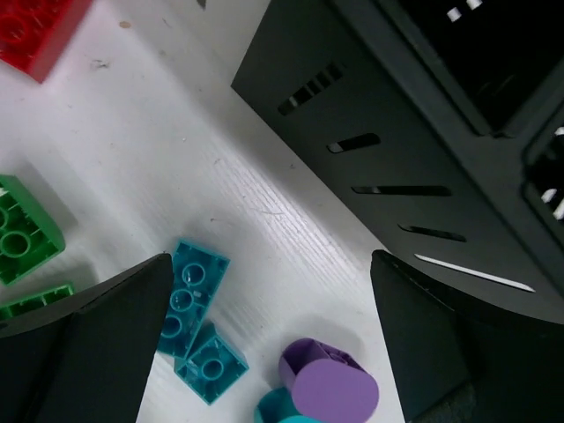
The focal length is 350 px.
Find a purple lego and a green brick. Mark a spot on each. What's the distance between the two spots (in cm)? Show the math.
Purple lego: at (331, 389), depth ≈ 21.6 cm
Green brick: at (32, 240), depth ≈ 17.2 cm
Difference in the image plane ≈ 18.3 cm
Depth difference = 21.6 − 17.2 = 4.4 cm
Distance = √(difference in the image plane² + depth difference²) = √(18.3² + 4.4²) = 18.8 cm
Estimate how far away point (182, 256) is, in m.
0.197
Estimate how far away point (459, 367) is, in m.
0.074
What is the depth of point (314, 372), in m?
0.212
